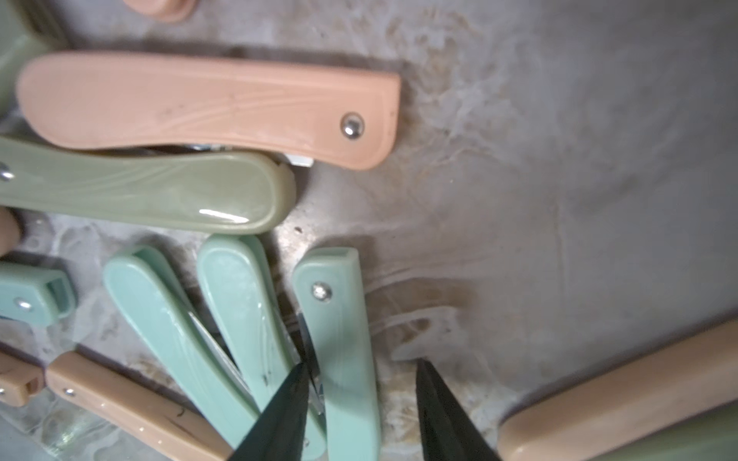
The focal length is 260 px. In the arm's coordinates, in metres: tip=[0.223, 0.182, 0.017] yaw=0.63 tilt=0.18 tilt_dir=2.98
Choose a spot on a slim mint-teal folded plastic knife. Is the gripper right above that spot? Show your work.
Slim mint-teal folded plastic knife: pixel (339, 319)
Going straight down, the gripper lands at: (364, 376)
Offset right in the picture ≈ -0.008 m
Offset up in the picture ≈ 0.027 m
Picture right, in the arm's axes = (cos(yaw), sin(yaw)) = (cos(0.63), sin(0.63)) = (0.808, 0.589)
Picture up, in the arm's axes = (-sin(yaw), cos(yaw)) = (-0.589, 0.808)
Move = offset right × picture right + offset up × picture up = -0.008 × (0.808, 0.589) + 0.027 × (-0.589, 0.808) = (-0.022, 0.017) m
New position = tip + move = (0.223, 0.182) + (-0.022, 0.017) = (0.201, 0.199) m
Distance to move = √((-0.022)² + 0.017²) = 0.028 m
Lined up (within 0.02 m)? 0.028 ≥ 0.02, so no
